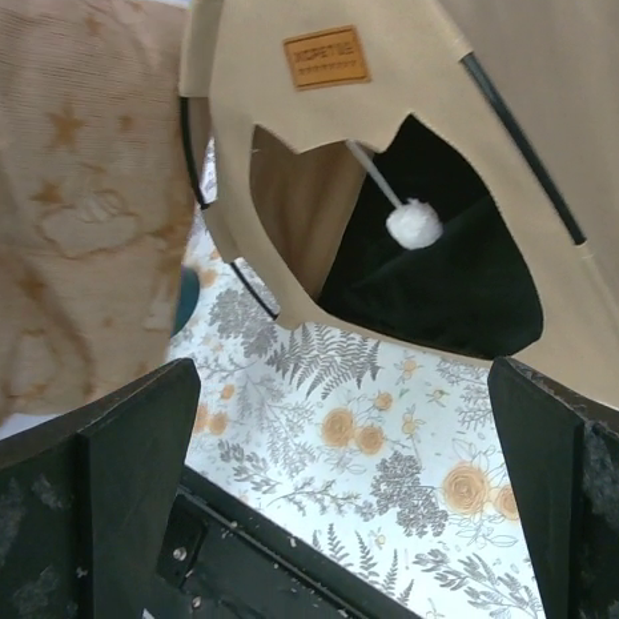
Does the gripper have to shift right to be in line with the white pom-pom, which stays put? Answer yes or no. yes
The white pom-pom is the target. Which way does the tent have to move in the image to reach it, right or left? left
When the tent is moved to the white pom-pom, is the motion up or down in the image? down
